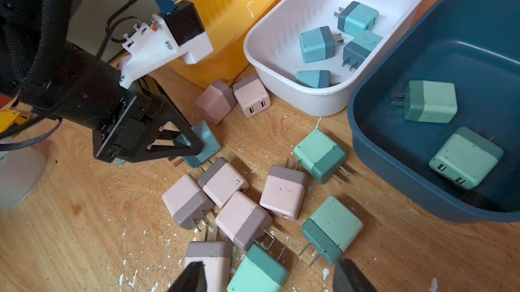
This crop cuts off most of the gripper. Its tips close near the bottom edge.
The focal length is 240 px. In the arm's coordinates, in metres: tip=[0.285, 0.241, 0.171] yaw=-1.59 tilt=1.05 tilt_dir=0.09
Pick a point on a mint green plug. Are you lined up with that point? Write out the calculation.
Mint green plug: pixel (469, 155)
Going straight down, the gripper lands at: (300, 290)
Offset right in the picture ≈ 0.169 m
Offset up in the picture ≈ 0.102 m
Picture right, in the arm's axes = (cos(yaw), sin(yaw)) = (cos(-1.59), sin(-1.59)) = (-0.019, -1.000)
Picture up, in the arm's axes = (-sin(yaw), cos(yaw)) = (1.000, -0.019)
Move = offset right × picture right + offset up × picture up = 0.169 × (-0.019, -1.000) + 0.102 × (1.000, -0.019) = (0.099, -0.171) m
Target = tip + move = (0.285, 0.241) + (0.099, -0.171) = (0.384, 0.070) m
Length of the move = √(0.099² + (-0.171)²) = 0.198 m
Lined up (within 0.02 m)? 0.198 ≥ 0.02, so no
